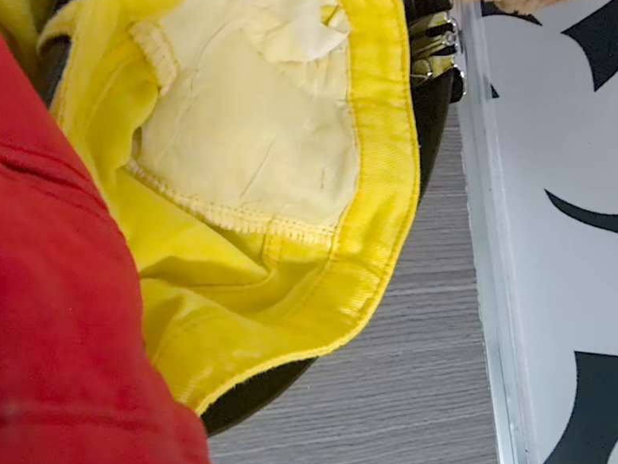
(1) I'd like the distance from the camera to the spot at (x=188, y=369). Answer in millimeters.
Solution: Roughly 192 millimeters from the viewpoint.
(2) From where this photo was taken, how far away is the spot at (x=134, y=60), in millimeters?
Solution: 229 millimeters, roughly.
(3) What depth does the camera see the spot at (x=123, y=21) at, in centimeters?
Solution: Approximately 19.8 centimeters.
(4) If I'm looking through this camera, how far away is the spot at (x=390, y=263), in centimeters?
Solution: Its depth is about 27.4 centimeters.
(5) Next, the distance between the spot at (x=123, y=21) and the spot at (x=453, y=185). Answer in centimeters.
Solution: ~22.1 centimeters
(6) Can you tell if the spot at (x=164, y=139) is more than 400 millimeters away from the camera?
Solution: no
